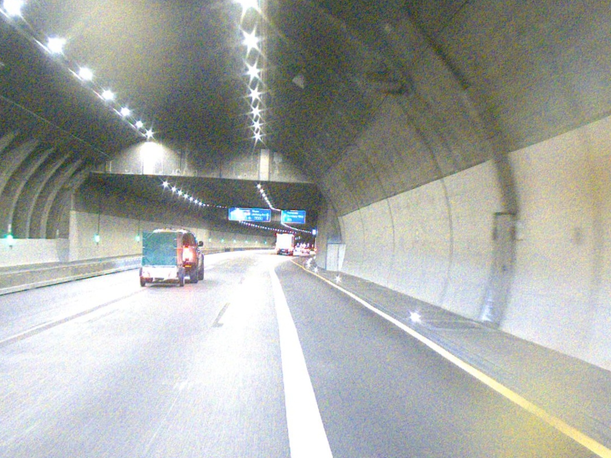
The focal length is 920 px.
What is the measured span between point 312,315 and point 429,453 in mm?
13651

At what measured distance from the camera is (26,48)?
96.5 ft

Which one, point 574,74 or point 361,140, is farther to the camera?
point 361,140

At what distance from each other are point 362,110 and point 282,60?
11.8 feet

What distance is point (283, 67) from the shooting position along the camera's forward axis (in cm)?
2987

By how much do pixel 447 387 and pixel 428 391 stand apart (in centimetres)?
28

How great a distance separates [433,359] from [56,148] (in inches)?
1383

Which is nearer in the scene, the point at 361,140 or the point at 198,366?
the point at 198,366

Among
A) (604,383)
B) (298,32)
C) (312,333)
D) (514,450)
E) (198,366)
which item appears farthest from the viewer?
(298,32)

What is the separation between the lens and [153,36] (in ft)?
101

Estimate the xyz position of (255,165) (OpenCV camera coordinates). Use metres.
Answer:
(-3.00, -3.66, 55.89)

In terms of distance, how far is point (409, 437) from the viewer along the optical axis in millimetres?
7612

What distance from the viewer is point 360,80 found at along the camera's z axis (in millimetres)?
23824

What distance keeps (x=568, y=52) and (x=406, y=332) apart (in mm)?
6802

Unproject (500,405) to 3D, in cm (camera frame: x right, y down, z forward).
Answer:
(199, 172, 945)

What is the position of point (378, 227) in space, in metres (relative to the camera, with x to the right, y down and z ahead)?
(2.90, -0.06, 36.76)

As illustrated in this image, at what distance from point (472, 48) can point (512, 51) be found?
63.8 inches

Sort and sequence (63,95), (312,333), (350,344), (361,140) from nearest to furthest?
(350,344) < (312,333) < (361,140) < (63,95)

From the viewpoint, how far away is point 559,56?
12.0 m

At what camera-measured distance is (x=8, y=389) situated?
9.59 metres

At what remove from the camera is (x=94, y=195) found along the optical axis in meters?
62.4

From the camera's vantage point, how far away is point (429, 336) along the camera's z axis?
51.5ft

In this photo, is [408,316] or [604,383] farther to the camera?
[408,316]
